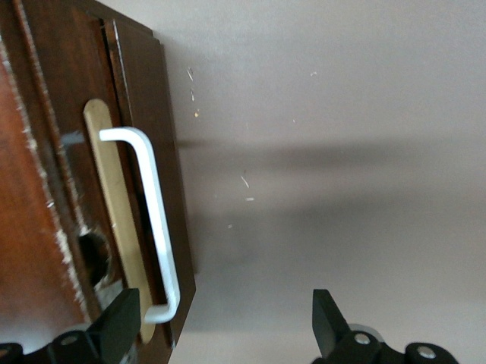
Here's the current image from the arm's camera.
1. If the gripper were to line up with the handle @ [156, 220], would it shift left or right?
left
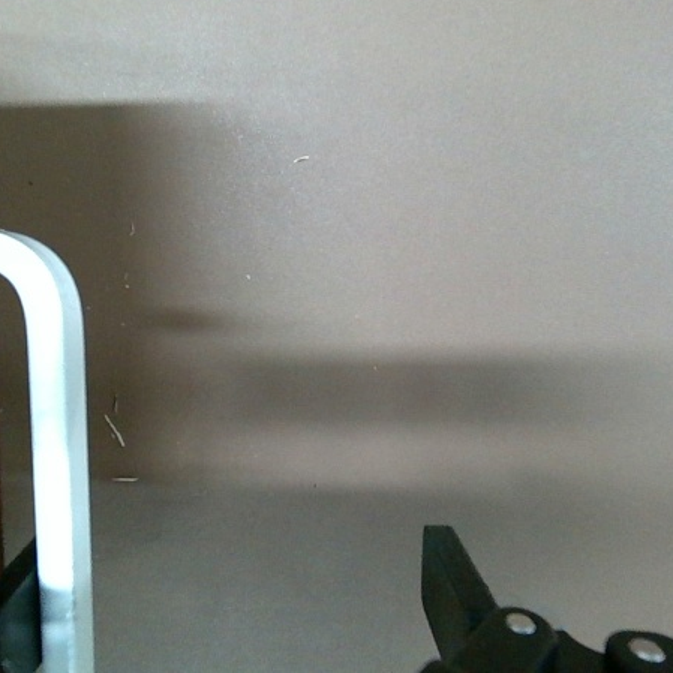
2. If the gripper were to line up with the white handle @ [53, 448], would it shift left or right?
left
